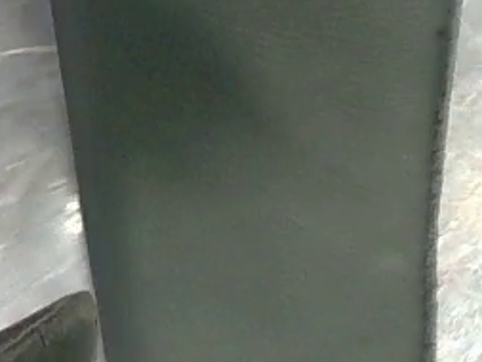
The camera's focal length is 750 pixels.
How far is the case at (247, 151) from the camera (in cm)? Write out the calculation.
Physical size ~ 10.4 cm
Endpoints: (75, 151), (442, 151)
Apparent size = 442 - 75 = 367 px
Distance from the camera = focal length * physical size / apparent size = 750 * 10.4 / 367 = 21.3 cm
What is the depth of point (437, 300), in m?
0.248
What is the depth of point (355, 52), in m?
0.199
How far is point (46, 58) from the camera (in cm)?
17.5
